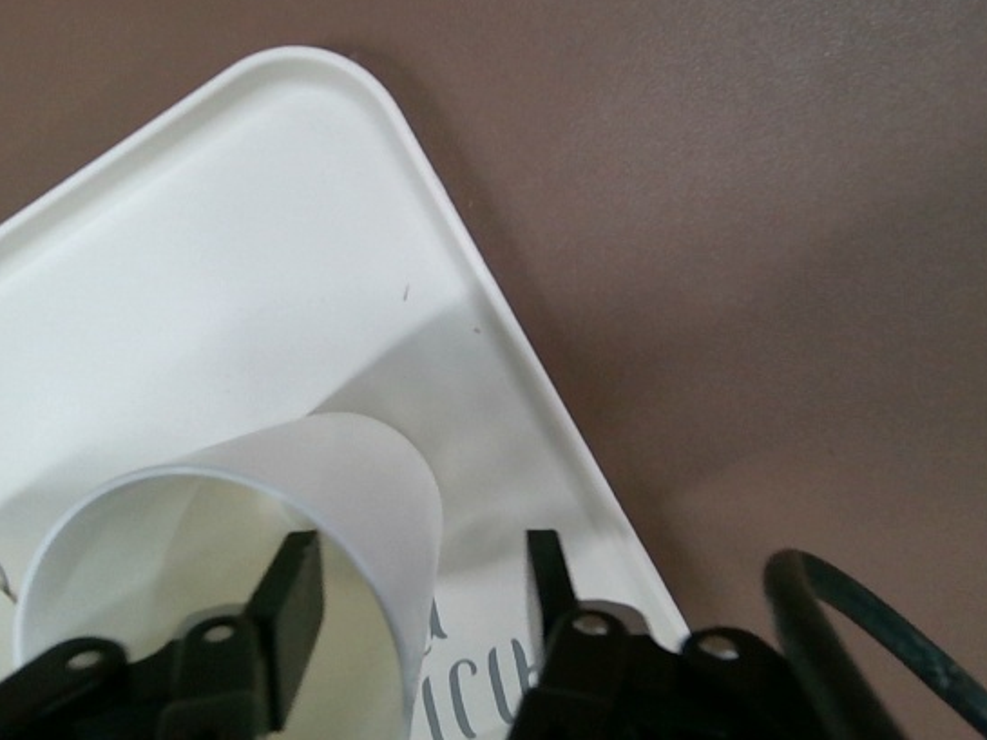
[INFO] the cup seen at (364, 478) vert. offset from the gripper's centerline, wrist cam: up 0.02 m
[INFO] pre-approach TCP alignment for the tray seen at (209, 234): left 0.06 m, up 0.08 m
[INFO] the cup seen at (364, 478) L-R distance from jaws: left 0.01 m
